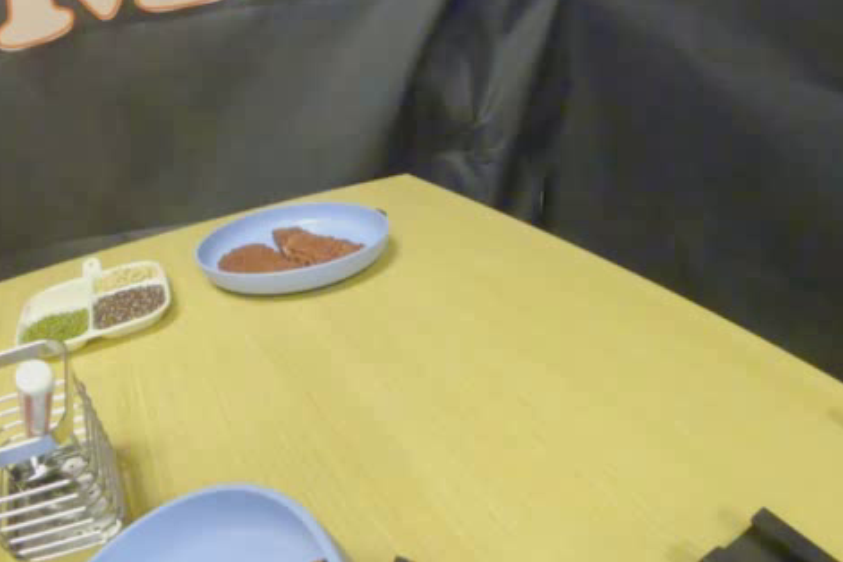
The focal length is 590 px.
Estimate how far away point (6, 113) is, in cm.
66.5
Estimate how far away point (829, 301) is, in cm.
72.1
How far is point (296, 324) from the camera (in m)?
0.49
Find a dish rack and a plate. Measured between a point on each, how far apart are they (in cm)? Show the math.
Dish rack: at (52, 484), depth ≈ 25.9 cm
Plate: at (355, 224), depth ≈ 61.8 cm
Difference in the image plane ≈ 27.1 cm
Depth difference = 61.8 - 25.9 = 35.9 cm
Straight-line distance = √(difference in the image plane² + depth difference²) = √(27.1² + 35.9²) = 45.0 cm
